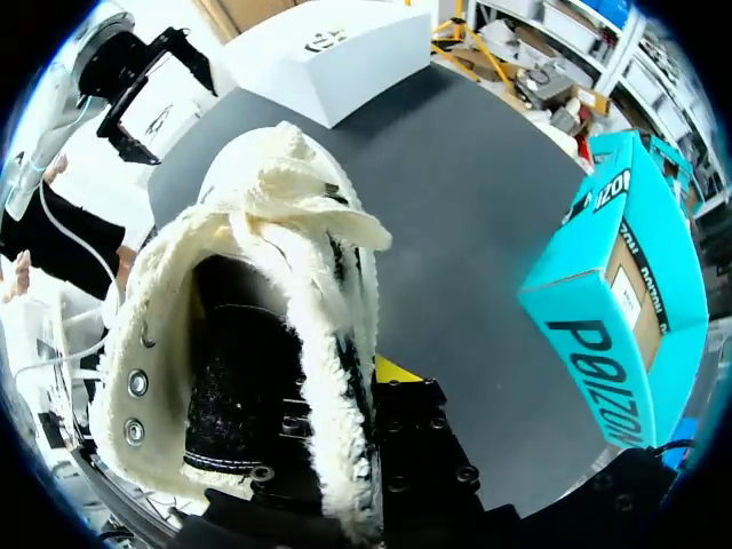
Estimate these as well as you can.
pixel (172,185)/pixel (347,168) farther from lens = pixel (172,185)
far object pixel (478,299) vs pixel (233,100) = pixel (233,100)
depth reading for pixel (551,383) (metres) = 0.237
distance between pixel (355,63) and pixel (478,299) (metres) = 0.378
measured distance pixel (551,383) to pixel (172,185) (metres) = 0.796
